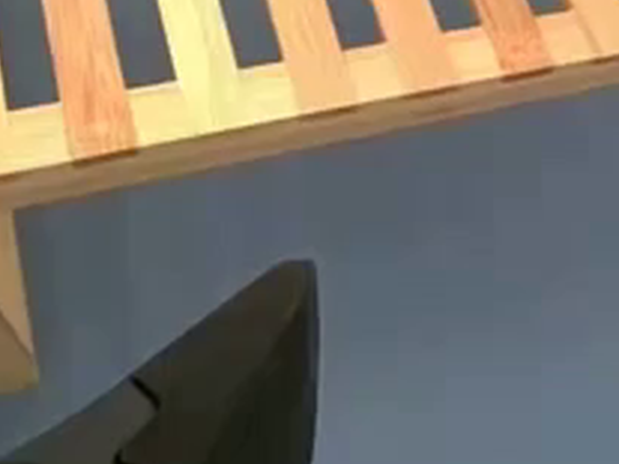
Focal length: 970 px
1. does pixel (342, 187) sit closer to the lens than pixel (479, 61) does
Reply YES or NO.
NO.
2. What's the range from the camera to pixel (351, 297)? I need it in cm.
39.6
3. Let me know the depth of pixel (527, 124). I need it in cm.
43.3
4. Need the farther of pixel (324, 109) and pixel (360, 199) from the camera.
pixel (360, 199)
5. How far off is pixel (267, 453) from whoever took this picture? I need it in cm.
8.5
